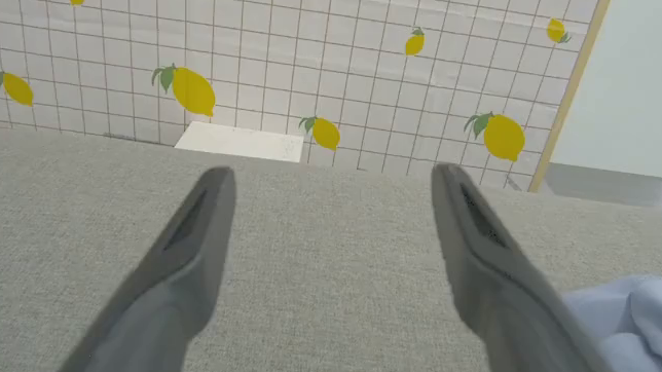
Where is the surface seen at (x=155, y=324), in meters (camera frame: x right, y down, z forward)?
(-0.026, 0.020, 0.075)

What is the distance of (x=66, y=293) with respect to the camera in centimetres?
27.0

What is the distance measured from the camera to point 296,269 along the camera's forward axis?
0.311 meters

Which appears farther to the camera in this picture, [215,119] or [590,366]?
[215,119]

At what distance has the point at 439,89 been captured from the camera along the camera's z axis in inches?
36.12

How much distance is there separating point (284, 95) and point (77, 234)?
0.651 meters

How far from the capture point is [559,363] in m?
0.072

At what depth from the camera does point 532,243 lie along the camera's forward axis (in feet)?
1.244

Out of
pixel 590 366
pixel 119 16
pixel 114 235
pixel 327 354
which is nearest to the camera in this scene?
pixel 590 366

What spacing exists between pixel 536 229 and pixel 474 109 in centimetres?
57.4

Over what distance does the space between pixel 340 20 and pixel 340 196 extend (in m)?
0.543

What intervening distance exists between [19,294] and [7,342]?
1.30 inches

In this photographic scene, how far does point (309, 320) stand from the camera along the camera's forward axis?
27.8 centimetres

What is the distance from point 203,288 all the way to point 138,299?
0.012 meters

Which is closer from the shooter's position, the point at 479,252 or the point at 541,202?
the point at 479,252

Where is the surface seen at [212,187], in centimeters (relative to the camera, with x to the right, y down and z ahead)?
(-2.4, 0.0, 10.2)

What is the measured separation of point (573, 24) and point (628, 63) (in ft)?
1.035

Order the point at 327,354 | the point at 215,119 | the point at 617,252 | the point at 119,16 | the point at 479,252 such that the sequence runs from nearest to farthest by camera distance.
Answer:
the point at 479,252
the point at 327,354
the point at 617,252
the point at 119,16
the point at 215,119

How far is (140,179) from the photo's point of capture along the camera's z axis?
37.9 centimetres

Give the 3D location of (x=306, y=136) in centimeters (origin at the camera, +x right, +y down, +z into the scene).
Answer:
(-4.7, -10.0, 97.1)

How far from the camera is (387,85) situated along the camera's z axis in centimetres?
91.5

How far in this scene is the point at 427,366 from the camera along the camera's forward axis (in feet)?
0.865

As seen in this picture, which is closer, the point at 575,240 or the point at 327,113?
the point at 575,240
